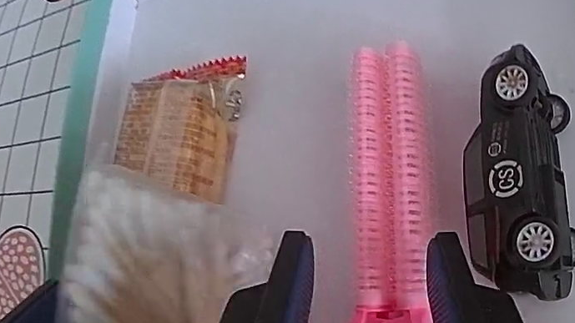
Q1. Determine the physical width of the black toy car.
A1. 2.8 cm

